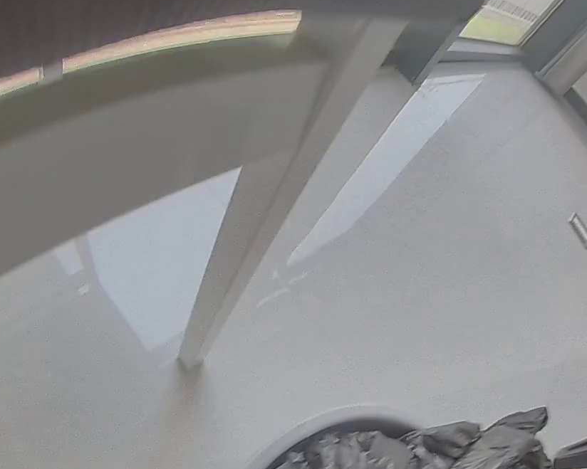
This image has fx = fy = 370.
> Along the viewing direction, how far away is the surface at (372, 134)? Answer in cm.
84.7 cm.
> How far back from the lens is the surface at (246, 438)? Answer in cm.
39.2 cm.
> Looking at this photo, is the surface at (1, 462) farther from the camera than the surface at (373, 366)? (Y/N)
N.
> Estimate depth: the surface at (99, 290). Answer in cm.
42.7 cm.
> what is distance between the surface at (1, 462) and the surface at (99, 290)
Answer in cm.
24.1 cm.
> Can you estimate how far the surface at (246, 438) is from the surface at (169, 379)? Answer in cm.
11.8 cm.
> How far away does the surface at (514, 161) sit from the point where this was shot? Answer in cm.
113.4 cm.
